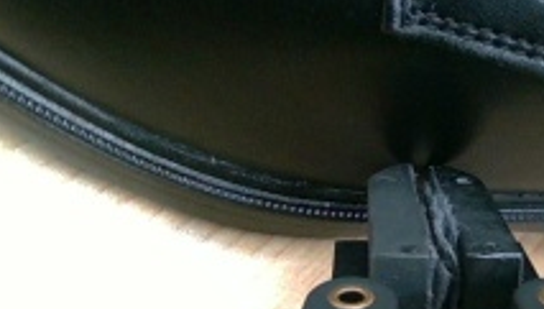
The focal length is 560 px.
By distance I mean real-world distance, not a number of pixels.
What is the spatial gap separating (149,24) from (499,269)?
0.061 m

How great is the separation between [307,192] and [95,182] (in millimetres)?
45

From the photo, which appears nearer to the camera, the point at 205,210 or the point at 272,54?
the point at 272,54

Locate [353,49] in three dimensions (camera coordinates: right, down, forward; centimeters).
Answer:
(1.3, -1.6, 8.8)

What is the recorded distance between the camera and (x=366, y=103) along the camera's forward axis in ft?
0.286

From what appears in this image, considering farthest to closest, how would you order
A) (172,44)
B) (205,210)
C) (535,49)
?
(205,210) > (172,44) > (535,49)

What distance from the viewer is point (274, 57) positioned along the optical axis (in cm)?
9.4

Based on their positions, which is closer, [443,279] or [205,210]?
[443,279]

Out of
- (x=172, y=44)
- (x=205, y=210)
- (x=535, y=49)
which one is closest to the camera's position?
(x=535, y=49)

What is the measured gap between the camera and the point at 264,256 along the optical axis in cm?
11.8

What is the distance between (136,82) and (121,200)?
3.2 cm

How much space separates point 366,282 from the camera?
0.073 metres

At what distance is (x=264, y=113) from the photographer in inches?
4.17

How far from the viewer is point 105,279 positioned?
111 mm

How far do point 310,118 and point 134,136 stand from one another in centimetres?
3.9

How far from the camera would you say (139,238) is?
11.5cm

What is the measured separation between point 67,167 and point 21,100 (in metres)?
0.021

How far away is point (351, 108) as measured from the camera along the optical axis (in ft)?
0.289

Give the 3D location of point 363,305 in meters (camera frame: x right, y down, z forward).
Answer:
(0.012, 0.019, 0.068)

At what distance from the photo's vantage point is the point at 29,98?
0.338ft

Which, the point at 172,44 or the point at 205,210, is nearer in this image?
the point at 172,44

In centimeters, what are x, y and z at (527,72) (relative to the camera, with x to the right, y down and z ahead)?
(3.7, -1.2, 7.6)
